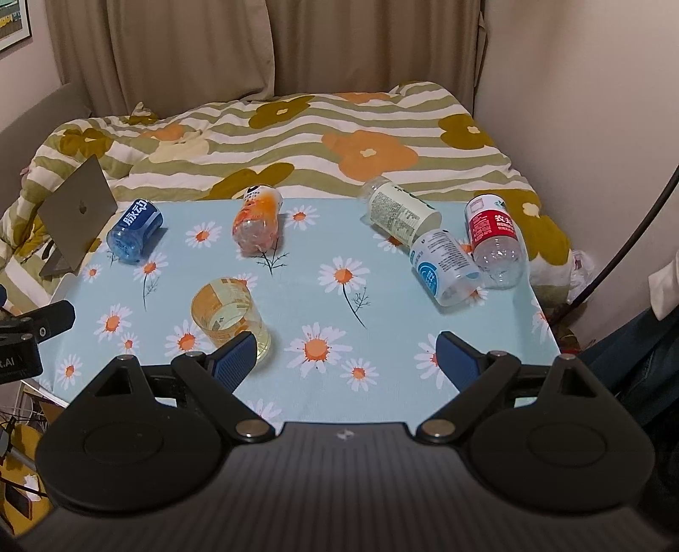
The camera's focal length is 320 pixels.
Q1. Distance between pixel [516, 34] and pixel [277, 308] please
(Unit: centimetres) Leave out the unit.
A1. 125.3

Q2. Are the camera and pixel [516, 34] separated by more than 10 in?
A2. Yep.

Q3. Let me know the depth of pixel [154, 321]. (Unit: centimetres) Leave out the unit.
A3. 35.1

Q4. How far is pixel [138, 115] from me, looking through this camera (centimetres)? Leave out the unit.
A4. 134.7

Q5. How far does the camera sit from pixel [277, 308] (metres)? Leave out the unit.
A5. 0.365

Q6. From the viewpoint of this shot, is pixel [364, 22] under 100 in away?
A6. Yep.

